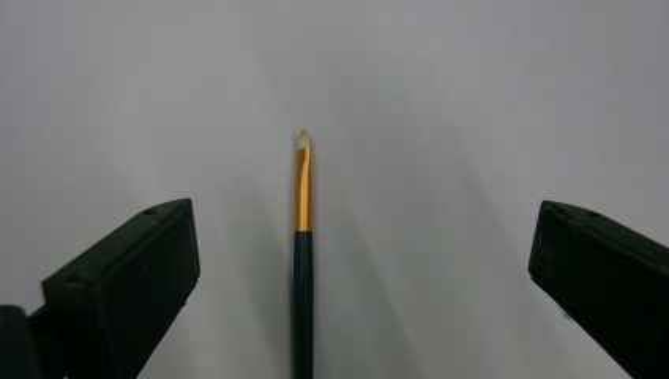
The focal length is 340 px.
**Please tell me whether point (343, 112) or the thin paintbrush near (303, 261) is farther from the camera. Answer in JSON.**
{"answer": "point (343, 112)"}

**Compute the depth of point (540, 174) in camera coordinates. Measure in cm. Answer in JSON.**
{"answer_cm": 17.0}

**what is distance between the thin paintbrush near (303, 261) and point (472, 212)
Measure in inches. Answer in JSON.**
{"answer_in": 3.3}

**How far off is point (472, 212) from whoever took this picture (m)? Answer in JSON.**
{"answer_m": 0.161}

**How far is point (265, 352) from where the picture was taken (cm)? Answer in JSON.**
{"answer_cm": 13.6}

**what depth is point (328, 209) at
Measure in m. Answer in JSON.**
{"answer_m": 0.150}

